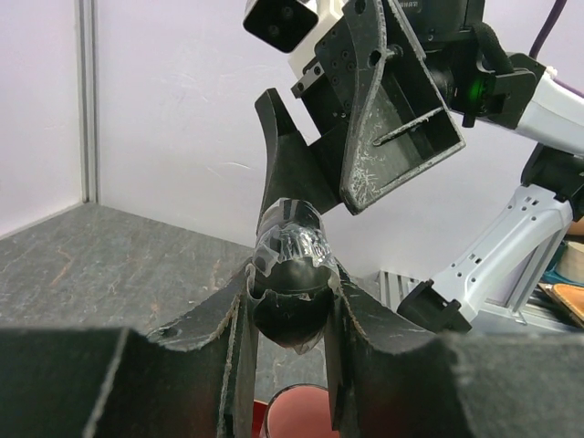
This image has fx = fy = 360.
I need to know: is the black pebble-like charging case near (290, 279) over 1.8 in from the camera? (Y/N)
Y
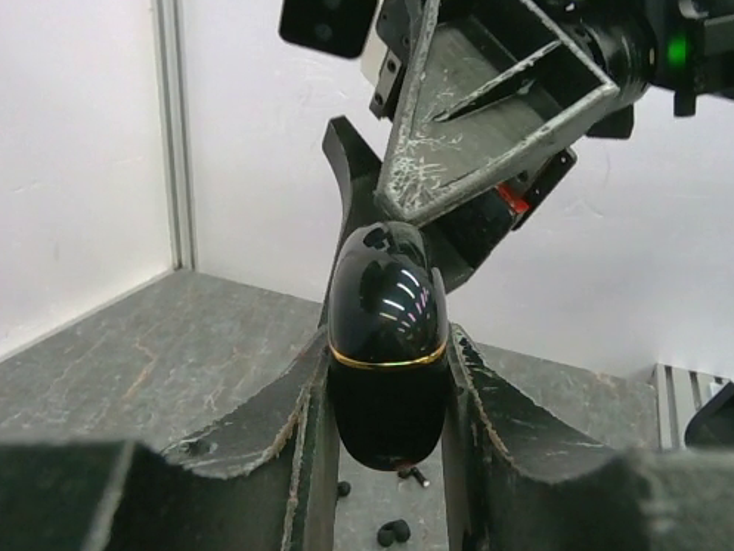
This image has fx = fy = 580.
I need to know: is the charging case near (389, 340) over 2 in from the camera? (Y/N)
Y
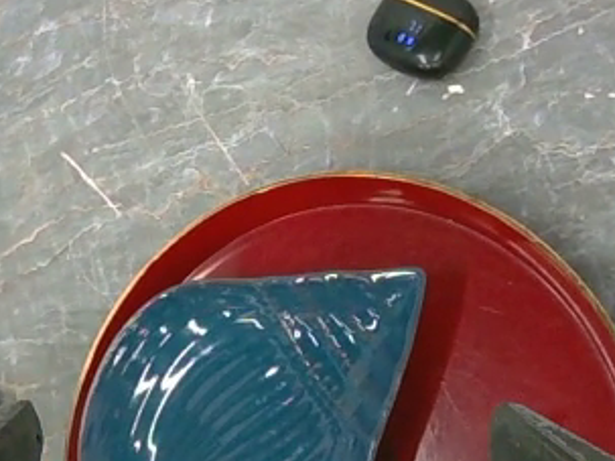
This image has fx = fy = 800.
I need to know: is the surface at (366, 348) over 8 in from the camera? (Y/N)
Y
